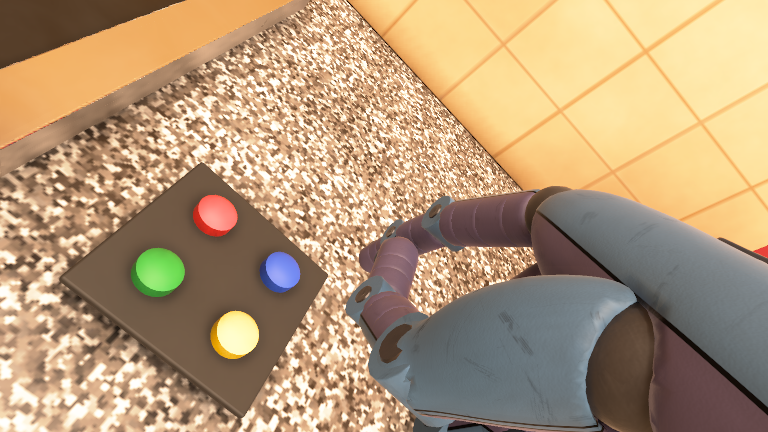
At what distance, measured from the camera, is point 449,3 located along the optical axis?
2.069ft

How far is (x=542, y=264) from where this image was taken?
115 millimetres

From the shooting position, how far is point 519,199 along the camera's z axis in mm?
142

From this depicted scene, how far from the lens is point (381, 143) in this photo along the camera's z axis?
55.7cm

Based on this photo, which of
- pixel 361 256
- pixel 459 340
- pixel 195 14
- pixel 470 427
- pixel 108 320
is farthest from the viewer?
pixel 195 14

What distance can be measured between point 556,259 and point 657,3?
587mm

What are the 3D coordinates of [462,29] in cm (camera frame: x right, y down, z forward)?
(10.3, -24.6, 64.4)

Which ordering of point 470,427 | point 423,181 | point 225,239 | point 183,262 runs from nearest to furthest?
point 470,427
point 183,262
point 225,239
point 423,181

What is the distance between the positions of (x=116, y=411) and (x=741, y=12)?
0.691 m

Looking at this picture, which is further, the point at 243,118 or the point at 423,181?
the point at 423,181

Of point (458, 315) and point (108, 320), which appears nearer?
point (458, 315)

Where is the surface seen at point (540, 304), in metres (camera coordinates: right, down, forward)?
(0.028, 0.016, 0.088)

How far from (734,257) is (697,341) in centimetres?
2.0

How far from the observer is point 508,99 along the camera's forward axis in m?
0.678

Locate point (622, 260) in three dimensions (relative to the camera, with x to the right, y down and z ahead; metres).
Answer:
(0.044, 0.008, 0.090)

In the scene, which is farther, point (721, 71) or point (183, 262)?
point (721, 71)

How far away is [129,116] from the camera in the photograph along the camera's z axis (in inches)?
14.01

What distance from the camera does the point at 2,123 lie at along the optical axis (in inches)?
10.27

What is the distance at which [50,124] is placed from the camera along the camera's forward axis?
11.00 inches

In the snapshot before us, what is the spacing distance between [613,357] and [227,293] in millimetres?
283

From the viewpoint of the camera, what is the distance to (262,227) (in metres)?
0.368

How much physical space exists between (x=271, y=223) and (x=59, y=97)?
0.542 feet

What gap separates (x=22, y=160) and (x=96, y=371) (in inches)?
5.16
